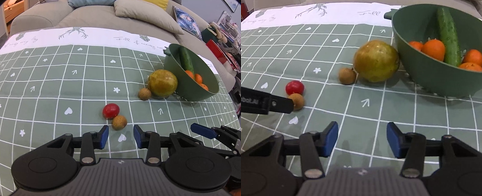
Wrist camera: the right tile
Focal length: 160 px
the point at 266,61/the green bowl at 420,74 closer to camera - the green bowl at 420,74
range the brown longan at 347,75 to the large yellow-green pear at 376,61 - 5.5 cm
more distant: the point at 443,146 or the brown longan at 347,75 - the brown longan at 347,75
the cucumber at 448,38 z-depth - 23.6 cm
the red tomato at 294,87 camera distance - 24.4 cm
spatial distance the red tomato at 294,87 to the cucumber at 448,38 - 26.1 cm
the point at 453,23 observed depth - 24.1 cm
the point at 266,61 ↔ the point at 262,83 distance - 7.2 cm
